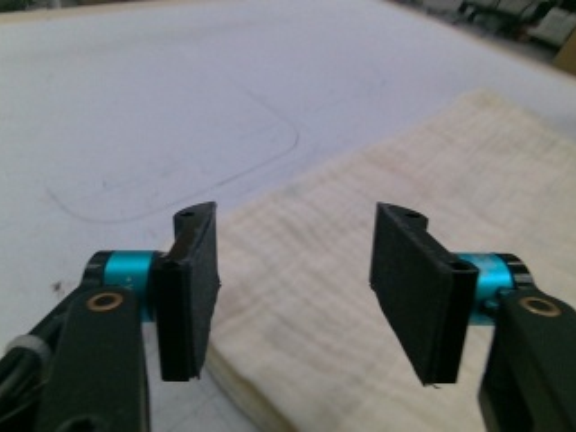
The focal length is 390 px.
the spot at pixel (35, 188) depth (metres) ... 0.168
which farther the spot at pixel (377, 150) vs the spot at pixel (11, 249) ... spot at pixel (377, 150)
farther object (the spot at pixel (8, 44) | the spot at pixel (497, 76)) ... spot at pixel (497, 76)
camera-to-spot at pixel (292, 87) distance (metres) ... 0.291
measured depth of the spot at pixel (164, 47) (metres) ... 0.296
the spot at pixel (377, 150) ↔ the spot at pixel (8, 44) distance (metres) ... 0.261
